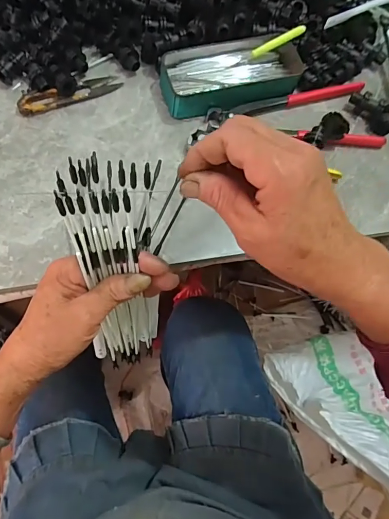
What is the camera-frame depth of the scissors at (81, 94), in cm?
43.4
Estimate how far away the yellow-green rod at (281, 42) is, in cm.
43.9
